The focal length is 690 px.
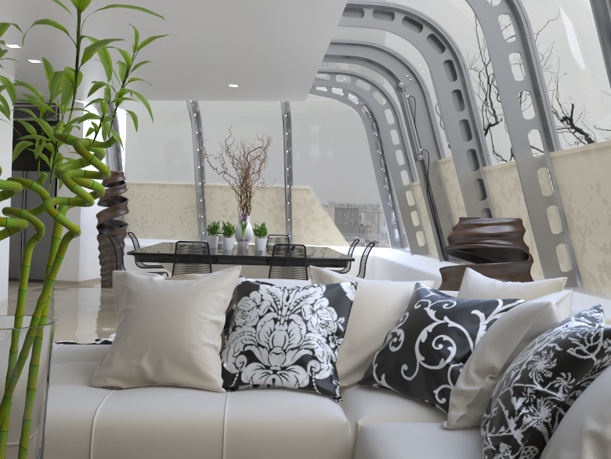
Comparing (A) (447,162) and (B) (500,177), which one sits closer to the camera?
(B) (500,177)

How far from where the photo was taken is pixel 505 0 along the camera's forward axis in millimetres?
5150

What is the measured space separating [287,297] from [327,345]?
0.86 feet

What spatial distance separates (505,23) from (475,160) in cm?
166

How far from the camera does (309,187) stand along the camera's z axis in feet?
38.5

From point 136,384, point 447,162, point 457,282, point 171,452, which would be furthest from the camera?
point 447,162

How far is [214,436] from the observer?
2.48 m

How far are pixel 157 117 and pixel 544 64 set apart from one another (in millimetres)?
8134

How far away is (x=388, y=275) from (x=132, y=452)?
7.91 meters

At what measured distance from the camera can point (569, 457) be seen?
155cm

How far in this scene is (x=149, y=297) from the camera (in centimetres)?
294

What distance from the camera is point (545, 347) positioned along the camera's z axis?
6.43 ft

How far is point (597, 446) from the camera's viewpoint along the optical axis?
1506mm

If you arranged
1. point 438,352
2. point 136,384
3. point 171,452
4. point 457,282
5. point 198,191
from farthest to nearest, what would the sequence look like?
1. point 198,191
2. point 457,282
3. point 136,384
4. point 438,352
5. point 171,452

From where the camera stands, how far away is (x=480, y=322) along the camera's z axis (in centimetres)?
269

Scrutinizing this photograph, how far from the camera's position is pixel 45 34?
687cm

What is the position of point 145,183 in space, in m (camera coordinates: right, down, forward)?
(-2.81, -0.80, 12.23)

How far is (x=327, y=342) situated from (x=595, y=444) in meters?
1.49

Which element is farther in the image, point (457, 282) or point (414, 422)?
point (457, 282)

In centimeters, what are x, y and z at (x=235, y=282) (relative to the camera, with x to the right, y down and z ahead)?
(-31, 23, 304)

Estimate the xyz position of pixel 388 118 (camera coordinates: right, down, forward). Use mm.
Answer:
(1245, -1675, 10426)

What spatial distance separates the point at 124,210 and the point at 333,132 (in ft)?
11.7
